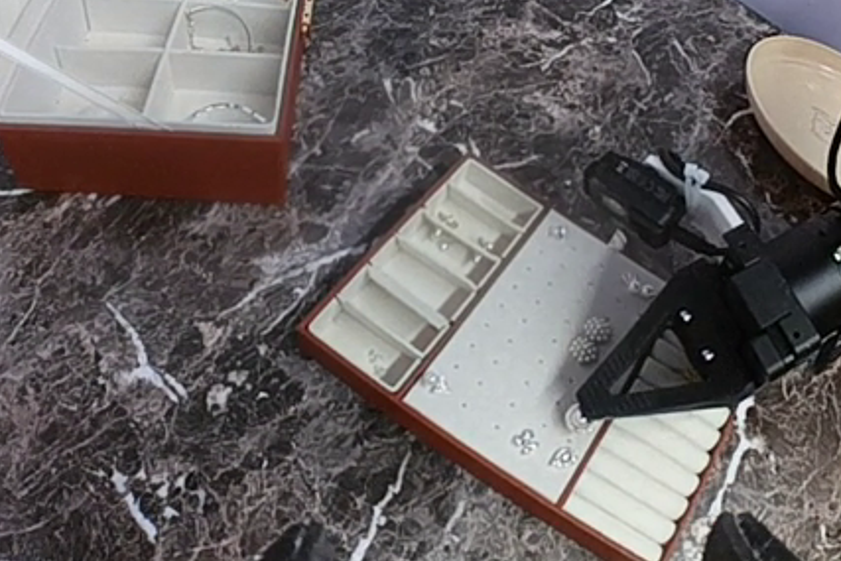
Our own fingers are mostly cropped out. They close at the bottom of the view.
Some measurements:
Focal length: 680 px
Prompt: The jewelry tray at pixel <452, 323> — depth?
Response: 0.338 m.

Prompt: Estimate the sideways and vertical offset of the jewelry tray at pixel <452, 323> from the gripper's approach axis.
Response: 0.032 m left; 0.108 m down.

